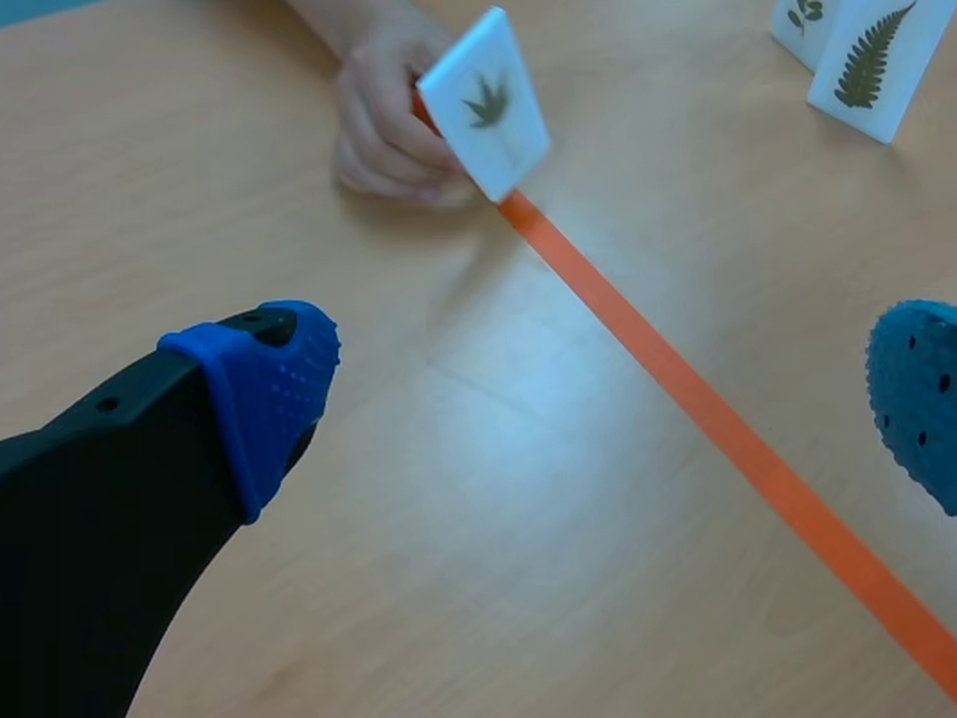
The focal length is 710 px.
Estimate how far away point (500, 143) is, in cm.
37.3
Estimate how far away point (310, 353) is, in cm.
10.3
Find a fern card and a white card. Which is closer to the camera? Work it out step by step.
Fern card: at (898, 2), depth ≈ 41.5 cm
White card: at (479, 98), depth ≈ 34.8 cm
Compare the depths: 34.8 < 41.5
Answer: white card
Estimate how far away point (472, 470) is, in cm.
31.5
